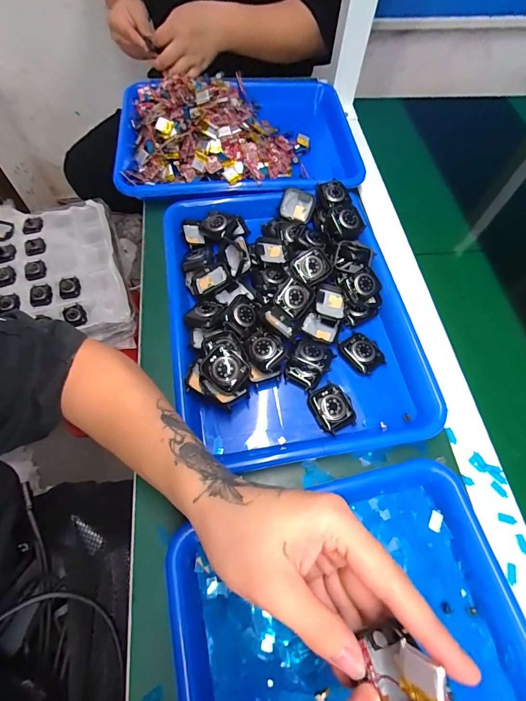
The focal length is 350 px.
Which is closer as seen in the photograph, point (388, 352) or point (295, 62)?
point (388, 352)

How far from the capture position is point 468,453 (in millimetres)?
340

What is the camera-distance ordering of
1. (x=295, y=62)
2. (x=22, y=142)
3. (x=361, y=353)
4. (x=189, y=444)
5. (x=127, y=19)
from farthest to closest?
1. (x=22, y=142)
2. (x=295, y=62)
3. (x=127, y=19)
4. (x=361, y=353)
5. (x=189, y=444)

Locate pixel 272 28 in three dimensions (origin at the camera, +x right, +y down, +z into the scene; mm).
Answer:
(17, -566, 620)

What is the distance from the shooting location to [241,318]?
1.195ft

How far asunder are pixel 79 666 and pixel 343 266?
470mm

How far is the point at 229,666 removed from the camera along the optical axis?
25.9 cm

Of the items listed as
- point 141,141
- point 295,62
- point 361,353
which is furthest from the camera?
point 295,62

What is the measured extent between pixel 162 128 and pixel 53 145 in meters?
0.976

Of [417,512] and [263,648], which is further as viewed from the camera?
[417,512]

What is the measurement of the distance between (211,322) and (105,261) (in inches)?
17.54

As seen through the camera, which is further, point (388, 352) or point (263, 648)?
point (388, 352)

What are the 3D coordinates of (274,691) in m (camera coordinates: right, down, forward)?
(0.009, 0.246, 0.255)

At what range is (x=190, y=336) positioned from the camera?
1.195 ft

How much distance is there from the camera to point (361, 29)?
0.504m

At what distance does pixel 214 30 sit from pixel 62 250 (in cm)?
48.9

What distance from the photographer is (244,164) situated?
0.464 meters

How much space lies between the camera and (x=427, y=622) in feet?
0.516

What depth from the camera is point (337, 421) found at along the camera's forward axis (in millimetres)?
337

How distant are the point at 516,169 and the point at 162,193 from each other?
737 mm

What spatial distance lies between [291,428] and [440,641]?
0.666ft

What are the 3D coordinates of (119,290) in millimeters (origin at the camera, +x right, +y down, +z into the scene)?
(-279, -117, 688)

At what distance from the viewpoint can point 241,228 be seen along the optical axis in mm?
438
